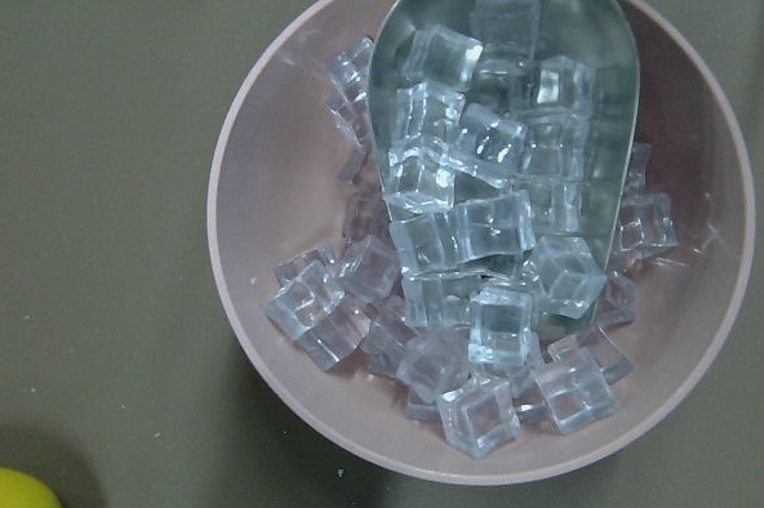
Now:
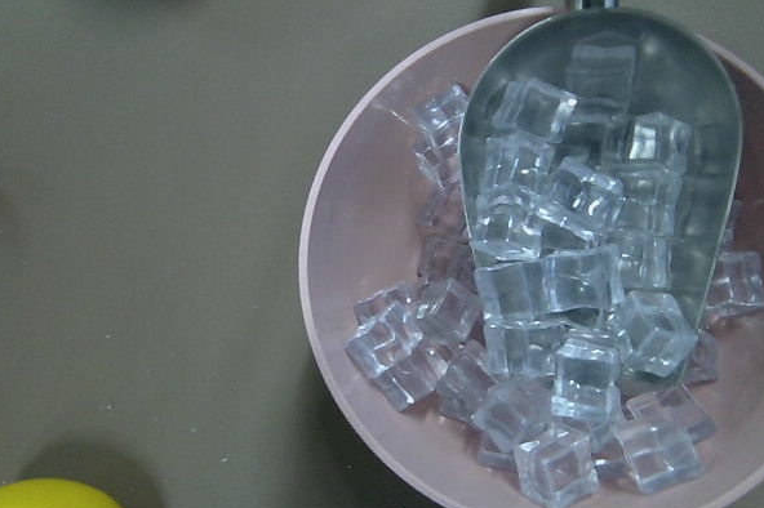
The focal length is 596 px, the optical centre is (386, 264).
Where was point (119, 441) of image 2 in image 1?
[46, 424]
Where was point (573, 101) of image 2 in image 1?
[479, 47]
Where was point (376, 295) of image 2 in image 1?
[296, 257]
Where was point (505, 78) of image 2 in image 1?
[412, 26]
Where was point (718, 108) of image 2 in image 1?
[617, 49]
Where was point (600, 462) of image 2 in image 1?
[526, 408]
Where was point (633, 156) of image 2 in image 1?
[540, 102]
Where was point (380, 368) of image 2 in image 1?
[302, 329]
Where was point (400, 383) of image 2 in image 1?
[325, 344]
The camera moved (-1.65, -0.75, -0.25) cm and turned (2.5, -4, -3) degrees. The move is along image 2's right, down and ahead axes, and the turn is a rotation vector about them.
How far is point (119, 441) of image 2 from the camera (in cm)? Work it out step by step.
In image 1: (46, 424)
Lens distortion: small
Corrected for the turn = (46, 424) rotated by (-2.5, 4, 3) degrees = (87, 429)
Shift in x = 87 - 119 = -32 px
Pixels from centre = 87 - 386 = -299 px
Depth = (focal length * move right - pixels from centre * move ahead) / shift = (596 * (-1.65) - (-299) * (-0.25)) / (-32) = (-983.4 - 74.75) / (-32) = -1058.15 / (-32) = 33.1 cm
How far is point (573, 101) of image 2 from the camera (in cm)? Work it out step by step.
In image 1: (479, 47)
Lens distortion: small
Corrected for the turn = (479, 47) rotated by (-2.5, 4, 3) degrees = (531, 79)
Shift in x = 531 - 573 = -42 px
Pixels from centre = 531 - 386 = 145 px
Depth = (focal length * move right - pixels from centre * move ahead) / shift = (596 * (-1.65) - 145 * (-0.25)) / (-42) = (-983.4 - (-36.25)) / (-42) = -947.15 / (-42) = 22.6 cm
